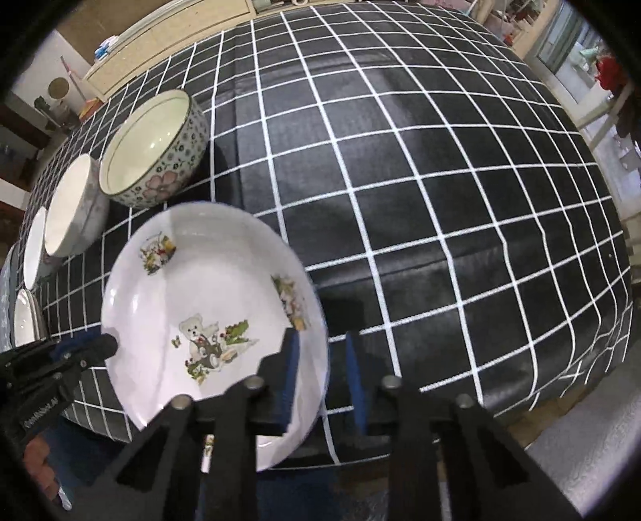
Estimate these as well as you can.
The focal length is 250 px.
### I'm trying to figure out if point x=440, y=358 or point x=481, y=92 is closer to the camera. Which?
point x=440, y=358

### Could you figure out which of point x=455, y=154 and point x=361, y=419 is farther away?
point x=455, y=154

### the camera and point x=340, y=105 less than 300 millimeters apart? Answer yes or no.
yes

